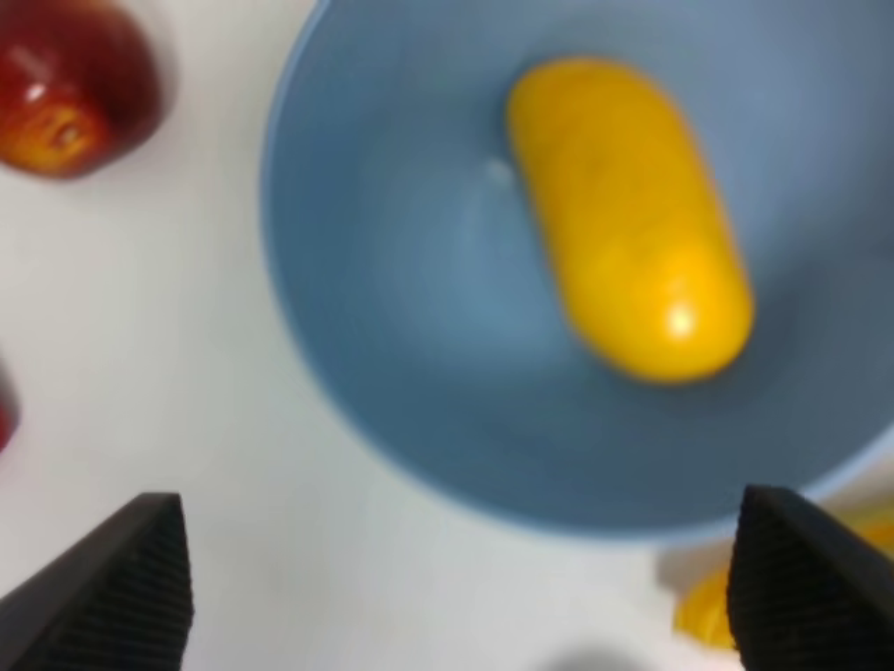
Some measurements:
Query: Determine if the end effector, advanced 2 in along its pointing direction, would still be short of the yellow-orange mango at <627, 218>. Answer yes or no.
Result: Yes
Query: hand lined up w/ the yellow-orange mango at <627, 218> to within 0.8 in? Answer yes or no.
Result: No
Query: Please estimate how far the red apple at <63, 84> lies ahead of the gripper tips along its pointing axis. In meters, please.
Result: 0.23 m
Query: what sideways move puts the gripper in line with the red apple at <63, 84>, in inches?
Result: 6 in left
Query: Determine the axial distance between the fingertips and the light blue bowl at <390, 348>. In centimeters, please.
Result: 15 cm
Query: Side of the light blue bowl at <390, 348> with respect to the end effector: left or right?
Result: Left
